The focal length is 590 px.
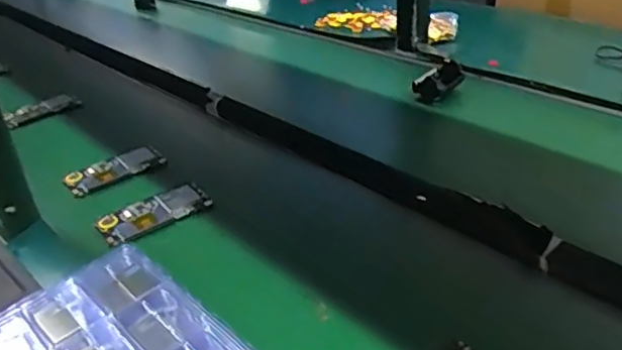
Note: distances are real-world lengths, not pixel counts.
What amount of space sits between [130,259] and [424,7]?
26.74 inches

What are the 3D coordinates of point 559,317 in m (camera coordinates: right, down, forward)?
(0.254, 0.145, 0.599)

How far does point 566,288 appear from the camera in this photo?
2.009ft

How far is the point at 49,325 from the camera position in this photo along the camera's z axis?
0.457m

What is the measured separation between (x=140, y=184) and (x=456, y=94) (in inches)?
18.62

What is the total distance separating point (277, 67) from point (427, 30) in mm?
634

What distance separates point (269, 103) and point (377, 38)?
536 mm

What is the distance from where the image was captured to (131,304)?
0.461m

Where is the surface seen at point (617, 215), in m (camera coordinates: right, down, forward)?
(0.316, 0.042, 0.605)

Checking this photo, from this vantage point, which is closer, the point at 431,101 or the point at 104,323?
the point at 104,323

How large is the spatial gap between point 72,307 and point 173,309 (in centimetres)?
8.5

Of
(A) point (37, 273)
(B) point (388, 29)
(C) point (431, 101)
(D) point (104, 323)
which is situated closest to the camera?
(D) point (104, 323)

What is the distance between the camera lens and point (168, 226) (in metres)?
0.646

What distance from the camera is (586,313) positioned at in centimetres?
59.9

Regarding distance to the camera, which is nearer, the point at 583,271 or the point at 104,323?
the point at 104,323

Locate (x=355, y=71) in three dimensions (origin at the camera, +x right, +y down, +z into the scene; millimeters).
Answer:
(91, -211, 1189)

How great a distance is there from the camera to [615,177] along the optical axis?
1.989 ft

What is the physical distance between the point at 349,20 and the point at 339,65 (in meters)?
0.102

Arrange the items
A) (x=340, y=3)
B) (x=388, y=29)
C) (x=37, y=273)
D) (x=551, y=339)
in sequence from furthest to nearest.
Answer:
(x=340, y=3)
(x=388, y=29)
(x=37, y=273)
(x=551, y=339)

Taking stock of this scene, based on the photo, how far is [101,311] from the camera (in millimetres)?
462

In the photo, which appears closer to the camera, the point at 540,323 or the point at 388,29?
the point at 540,323

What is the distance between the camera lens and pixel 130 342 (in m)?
0.434

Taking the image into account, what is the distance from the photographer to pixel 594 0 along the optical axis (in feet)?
3.786
